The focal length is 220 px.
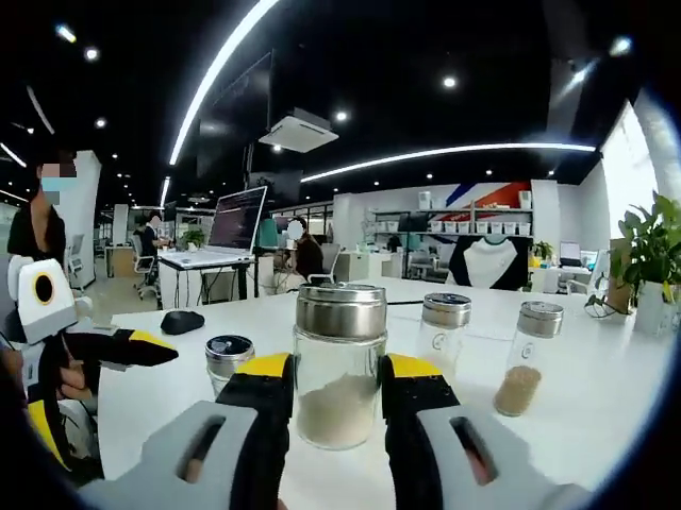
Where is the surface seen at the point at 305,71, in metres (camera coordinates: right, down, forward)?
(-0.404, -2.301, 2.112)

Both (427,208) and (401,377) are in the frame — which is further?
(427,208)

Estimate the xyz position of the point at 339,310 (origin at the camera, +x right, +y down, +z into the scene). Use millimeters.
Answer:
(1, 23, 92)

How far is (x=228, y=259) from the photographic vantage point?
62.5 centimetres

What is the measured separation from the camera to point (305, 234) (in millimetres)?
2232

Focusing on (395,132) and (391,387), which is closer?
(391,387)

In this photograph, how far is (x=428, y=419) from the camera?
5.1 centimetres

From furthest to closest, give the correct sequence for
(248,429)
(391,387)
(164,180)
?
(164,180), (391,387), (248,429)

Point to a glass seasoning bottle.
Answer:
(341, 319)

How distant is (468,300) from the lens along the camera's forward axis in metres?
0.20

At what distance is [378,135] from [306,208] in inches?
120.77

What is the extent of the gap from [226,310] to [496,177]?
18.314 feet

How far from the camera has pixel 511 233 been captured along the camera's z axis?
11.593ft

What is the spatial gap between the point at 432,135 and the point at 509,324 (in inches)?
159.08

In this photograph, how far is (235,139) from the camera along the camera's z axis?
0.64 metres

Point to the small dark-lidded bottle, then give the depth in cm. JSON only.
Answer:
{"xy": [227, 356], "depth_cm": 14.6}

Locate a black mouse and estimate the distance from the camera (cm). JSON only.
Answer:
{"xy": [183, 319], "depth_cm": 35.0}

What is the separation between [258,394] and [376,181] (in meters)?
5.93

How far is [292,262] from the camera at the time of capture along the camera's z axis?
2285 millimetres

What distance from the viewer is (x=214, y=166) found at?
77.2cm
